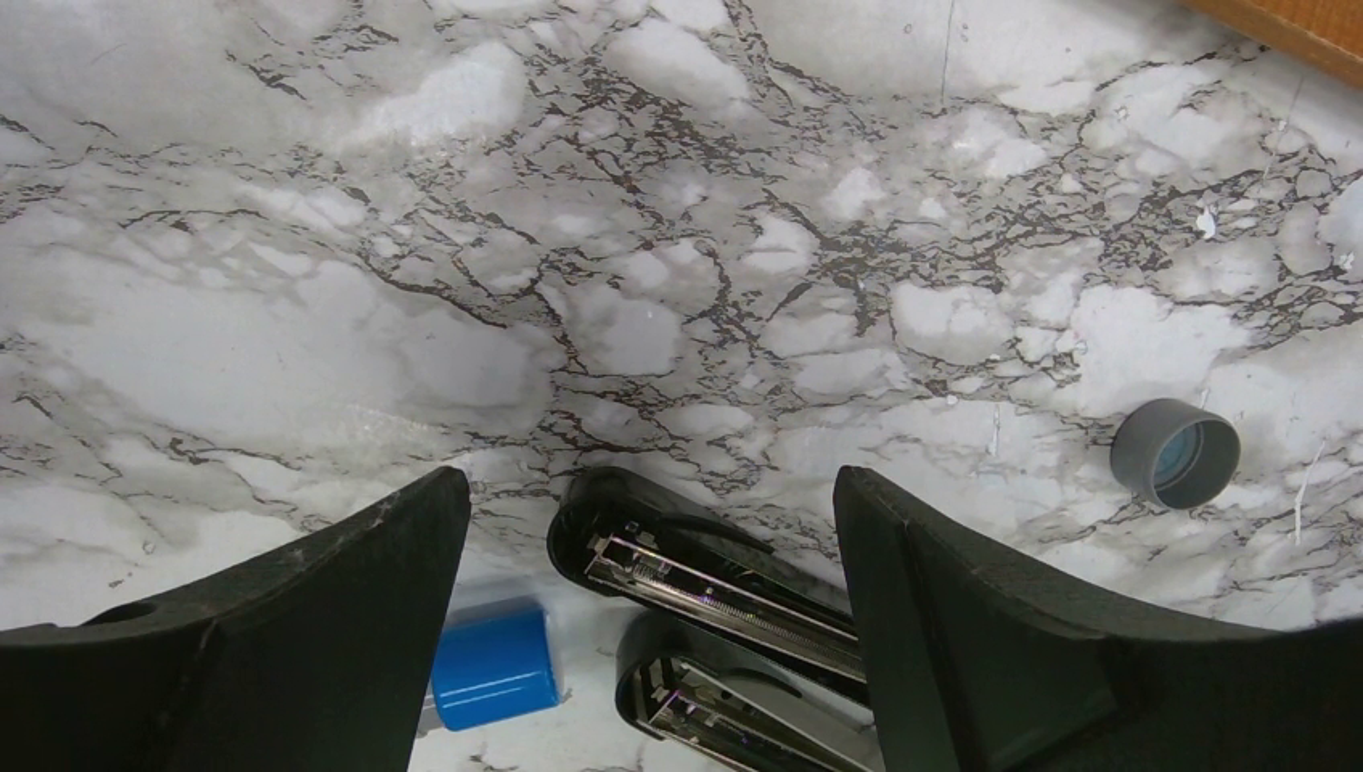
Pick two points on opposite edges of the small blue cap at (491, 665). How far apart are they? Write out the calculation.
True size: about 2.7 cm
Edge pixels: (481, 619), (503, 718)
Apparent size = sqrt((503 - 481)^2 + (718 - 619)^2) = 101 px
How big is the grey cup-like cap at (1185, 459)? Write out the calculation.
True size: about 3.7 cm
Edge pixels: (1117, 431), (1230, 477)
Apparent size = sqrt((1230 - 1117)^2 + (477 - 431)^2) = 122 px
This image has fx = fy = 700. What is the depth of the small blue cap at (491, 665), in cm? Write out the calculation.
Distance from the camera = focal length * true size / apparent size = 700 * 2.7 / 101 = 18.7 cm
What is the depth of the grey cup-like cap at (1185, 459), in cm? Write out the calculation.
Distance from the camera = focal length * true size / apparent size = 700 * 3.7 / 122 = 21.2 cm
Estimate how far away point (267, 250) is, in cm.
16.5
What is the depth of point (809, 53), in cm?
17.2
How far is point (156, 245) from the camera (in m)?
0.161
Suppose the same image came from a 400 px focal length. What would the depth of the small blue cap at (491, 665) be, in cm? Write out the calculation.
Distance from the camera = focal length * true size / apparent size = 400 * 2.7 / 101 = 10.7 cm
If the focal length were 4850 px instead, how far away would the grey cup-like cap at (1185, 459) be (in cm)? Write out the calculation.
Distance from the camera = focal length * true size / apparent size = 4850 * 3.7 / 122 = 147.1 cm
